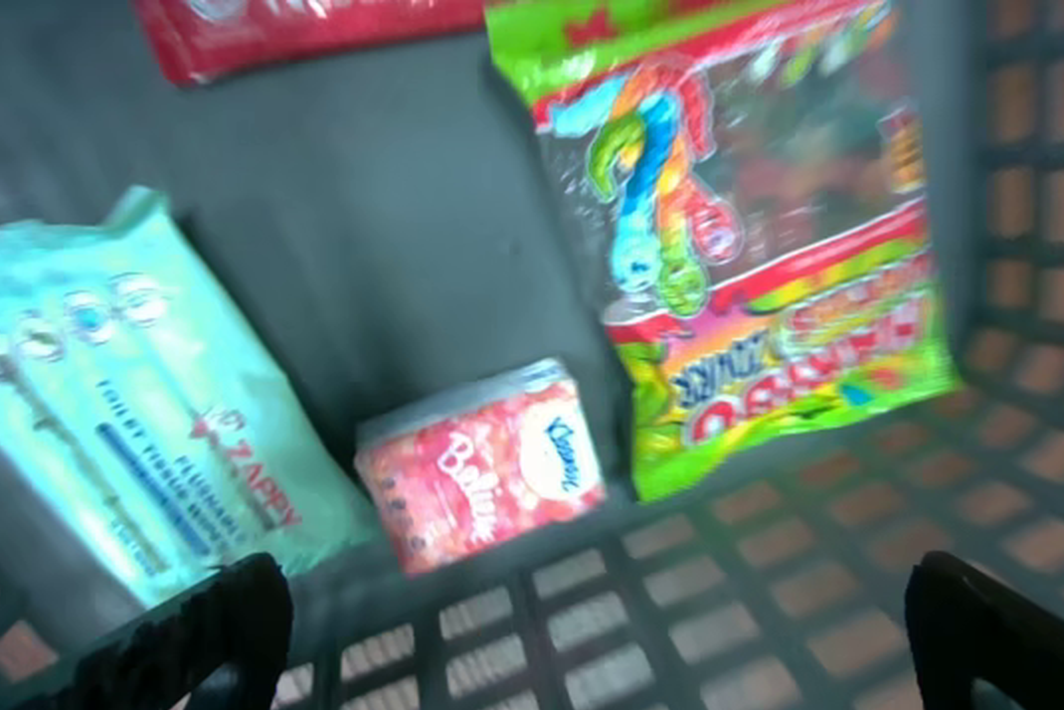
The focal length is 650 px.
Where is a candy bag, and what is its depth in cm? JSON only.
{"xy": [726, 120], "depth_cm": 19.3}
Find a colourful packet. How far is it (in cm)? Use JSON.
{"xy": [134, 404], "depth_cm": 17.5}
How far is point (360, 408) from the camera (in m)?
0.216
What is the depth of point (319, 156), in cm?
19.0
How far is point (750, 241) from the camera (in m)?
0.209
